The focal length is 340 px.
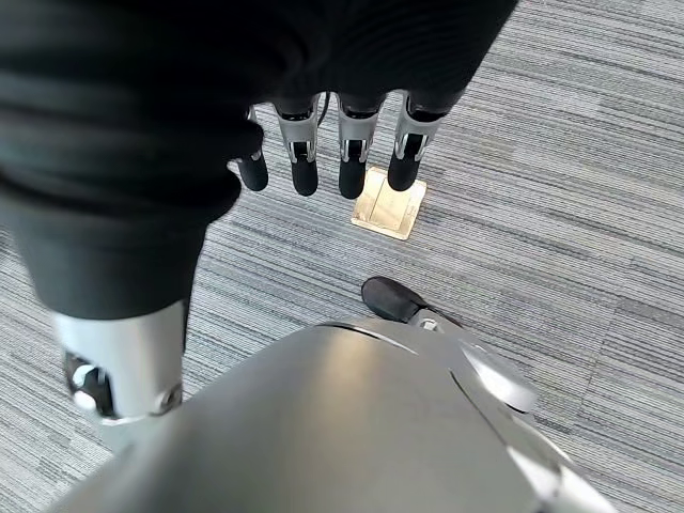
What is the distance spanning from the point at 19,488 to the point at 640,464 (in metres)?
1.10

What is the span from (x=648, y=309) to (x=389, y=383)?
0.59 m

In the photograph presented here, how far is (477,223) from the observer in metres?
0.54

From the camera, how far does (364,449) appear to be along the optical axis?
8.1 cm

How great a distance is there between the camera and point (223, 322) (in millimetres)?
589

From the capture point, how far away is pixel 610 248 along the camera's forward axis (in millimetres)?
504

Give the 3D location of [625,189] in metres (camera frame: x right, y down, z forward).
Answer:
(0.450, -0.124, 0.503)

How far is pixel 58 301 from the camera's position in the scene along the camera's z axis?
52 mm

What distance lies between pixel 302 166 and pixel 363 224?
0.39m

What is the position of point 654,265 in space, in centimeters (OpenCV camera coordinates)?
(48.6, -1.0, 49.4)

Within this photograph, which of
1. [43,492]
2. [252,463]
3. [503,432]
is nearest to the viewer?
[252,463]

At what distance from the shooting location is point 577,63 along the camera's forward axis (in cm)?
52.1

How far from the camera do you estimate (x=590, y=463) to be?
49.4cm

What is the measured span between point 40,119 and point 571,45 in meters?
0.72

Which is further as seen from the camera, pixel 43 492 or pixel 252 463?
pixel 43 492

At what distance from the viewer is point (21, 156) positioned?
4.3cm

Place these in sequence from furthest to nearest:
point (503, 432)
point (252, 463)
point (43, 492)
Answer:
point (43, 492)
point (503, 432)
point (252, 463)

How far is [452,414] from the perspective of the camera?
0.374ft

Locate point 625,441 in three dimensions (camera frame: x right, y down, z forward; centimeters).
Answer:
(44.0, 24.9, 48.9)

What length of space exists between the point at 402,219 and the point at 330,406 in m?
0.49

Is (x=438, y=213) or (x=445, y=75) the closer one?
(x=445, y=75)

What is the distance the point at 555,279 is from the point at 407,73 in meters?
0.55

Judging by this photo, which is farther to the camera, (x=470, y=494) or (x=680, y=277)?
(x=680, y=277)
